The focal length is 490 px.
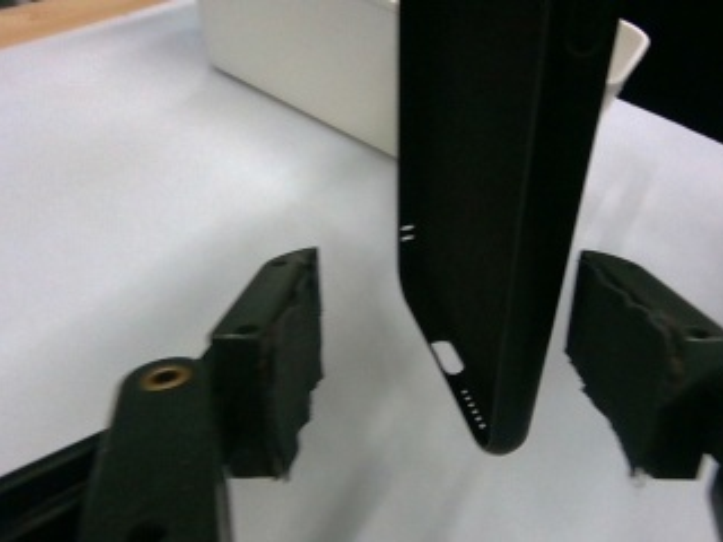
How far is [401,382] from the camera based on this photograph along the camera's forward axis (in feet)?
0.70

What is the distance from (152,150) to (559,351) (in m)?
0.25

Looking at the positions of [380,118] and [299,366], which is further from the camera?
[380,118]

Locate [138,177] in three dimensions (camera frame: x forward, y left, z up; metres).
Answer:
(0.281, 0.122, 0.052)

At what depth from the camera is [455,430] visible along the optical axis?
20.0cm

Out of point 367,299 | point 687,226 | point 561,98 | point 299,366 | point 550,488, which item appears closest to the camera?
point 561,98

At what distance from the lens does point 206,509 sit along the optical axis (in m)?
0.05

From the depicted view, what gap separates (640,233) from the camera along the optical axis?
298 mm

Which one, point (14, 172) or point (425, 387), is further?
point (14, 172)

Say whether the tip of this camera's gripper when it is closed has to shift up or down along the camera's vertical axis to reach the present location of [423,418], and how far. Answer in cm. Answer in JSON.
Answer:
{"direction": "down", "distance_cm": 5.4}

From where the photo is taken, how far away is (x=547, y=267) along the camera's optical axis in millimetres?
80

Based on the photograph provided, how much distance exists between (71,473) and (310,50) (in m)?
0.28

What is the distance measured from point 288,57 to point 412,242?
0.635 ft

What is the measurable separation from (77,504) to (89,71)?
1.173ft

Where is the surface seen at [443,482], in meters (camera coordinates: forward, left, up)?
(0.186, -0.032, -0.081)

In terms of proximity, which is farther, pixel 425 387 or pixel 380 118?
pixel 380 118

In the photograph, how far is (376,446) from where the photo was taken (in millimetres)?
193

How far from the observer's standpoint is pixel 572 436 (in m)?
0.20

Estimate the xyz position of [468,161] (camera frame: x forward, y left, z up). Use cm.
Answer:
(10.6, -2.4, 2.4)

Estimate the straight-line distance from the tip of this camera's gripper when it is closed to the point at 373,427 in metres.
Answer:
0.10

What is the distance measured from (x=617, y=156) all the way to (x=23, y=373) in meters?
0.38

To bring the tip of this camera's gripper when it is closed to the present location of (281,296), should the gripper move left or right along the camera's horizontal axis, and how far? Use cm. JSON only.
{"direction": "left", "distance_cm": 3.2}

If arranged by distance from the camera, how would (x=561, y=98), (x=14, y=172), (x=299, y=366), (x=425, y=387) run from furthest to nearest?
(x=14, y=172) → (x=425, y=387) → (x=299, y=366) → (x=561, y=98)

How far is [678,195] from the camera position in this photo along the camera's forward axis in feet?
1.08

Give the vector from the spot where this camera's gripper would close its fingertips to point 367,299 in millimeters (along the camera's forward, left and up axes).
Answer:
(129, 16, -6)

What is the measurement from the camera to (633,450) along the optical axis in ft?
0.25

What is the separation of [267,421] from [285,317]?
16 mm
